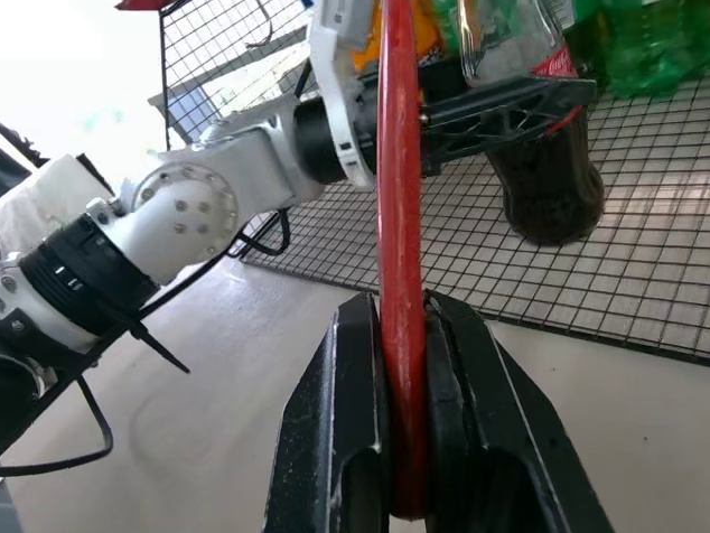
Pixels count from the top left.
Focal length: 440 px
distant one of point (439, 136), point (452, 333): point (439, 136)
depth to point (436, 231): 322 millimeters
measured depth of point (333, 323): 77 millimeters
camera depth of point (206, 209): 215 millimeters
